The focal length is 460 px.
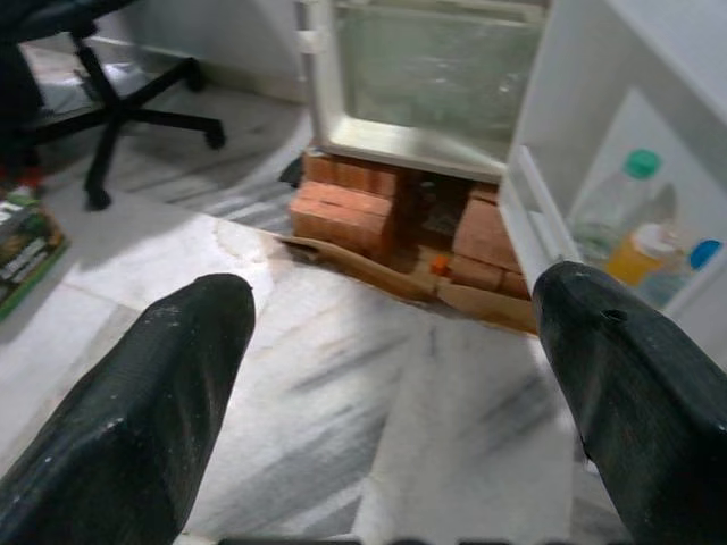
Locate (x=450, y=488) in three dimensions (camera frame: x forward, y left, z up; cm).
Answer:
(73.0, -13.5, -34.5)

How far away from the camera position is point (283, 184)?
116.3 centimetres

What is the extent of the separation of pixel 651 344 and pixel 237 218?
3.616 feet

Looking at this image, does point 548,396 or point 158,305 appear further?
point 548,396

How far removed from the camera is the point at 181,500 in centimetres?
7.0

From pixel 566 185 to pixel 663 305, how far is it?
228 mm

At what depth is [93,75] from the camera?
114.3 centimetres

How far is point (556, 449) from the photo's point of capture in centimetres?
75.9

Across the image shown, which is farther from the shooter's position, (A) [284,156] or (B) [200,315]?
(A) [284,156]

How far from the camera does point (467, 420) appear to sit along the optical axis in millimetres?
792

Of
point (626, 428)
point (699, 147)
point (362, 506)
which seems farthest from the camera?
point (362, 506)

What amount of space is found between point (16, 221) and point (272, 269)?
0.523m

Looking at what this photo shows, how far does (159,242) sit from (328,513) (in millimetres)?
707

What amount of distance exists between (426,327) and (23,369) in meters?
0.791

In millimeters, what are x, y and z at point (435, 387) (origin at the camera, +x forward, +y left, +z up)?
(826, -126, -207)

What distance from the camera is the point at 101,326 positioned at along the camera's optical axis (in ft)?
3.103

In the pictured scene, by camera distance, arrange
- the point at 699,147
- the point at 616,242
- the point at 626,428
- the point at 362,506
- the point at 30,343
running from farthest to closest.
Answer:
the point at 30,343, the point at 362,506, the point at 616,242, the point at 699,147, the point at 626,428

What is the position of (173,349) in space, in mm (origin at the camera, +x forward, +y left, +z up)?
(66, 28, -11)

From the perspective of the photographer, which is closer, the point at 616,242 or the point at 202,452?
the point at 202,452

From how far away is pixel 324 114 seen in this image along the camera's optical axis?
84.8 centimetres

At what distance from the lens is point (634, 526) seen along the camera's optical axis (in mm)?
70

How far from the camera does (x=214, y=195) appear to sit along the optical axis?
1.152 metres

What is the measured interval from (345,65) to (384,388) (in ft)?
1.944
